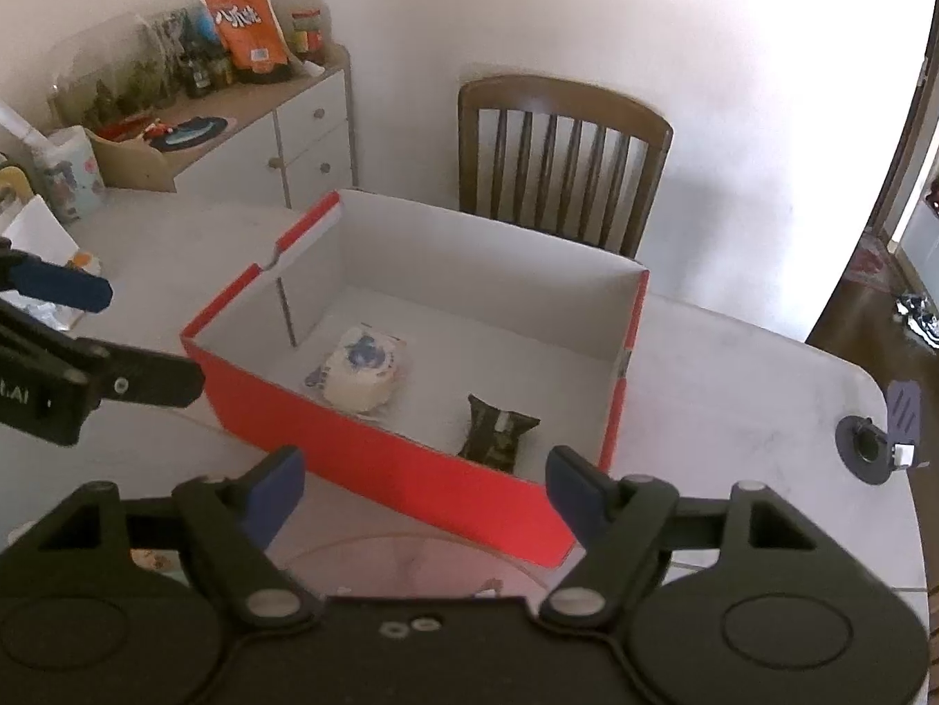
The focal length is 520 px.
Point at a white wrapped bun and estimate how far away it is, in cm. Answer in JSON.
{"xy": [359, 371], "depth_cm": 37.8}
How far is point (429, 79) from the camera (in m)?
1.058
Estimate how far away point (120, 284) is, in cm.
52.8
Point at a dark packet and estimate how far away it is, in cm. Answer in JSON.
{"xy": [498, 433], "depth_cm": 35.2}
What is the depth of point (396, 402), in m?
0.414
